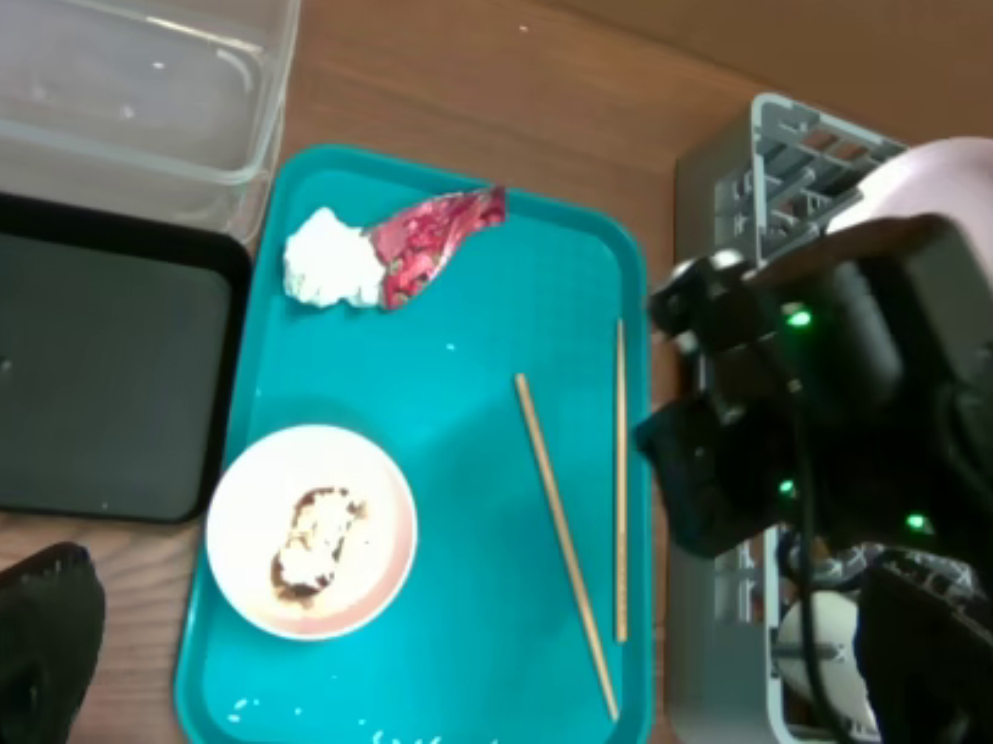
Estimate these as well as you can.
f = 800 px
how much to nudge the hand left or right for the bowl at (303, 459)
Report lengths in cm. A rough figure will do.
My estimate is 11 centimetres left.
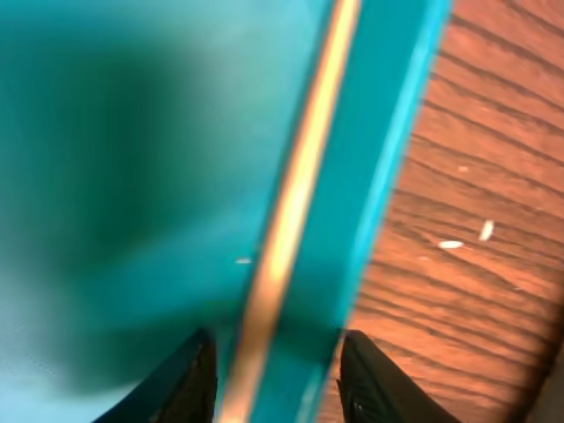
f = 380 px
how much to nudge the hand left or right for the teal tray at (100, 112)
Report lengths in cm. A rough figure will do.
My estimate is 4 centimetres left.
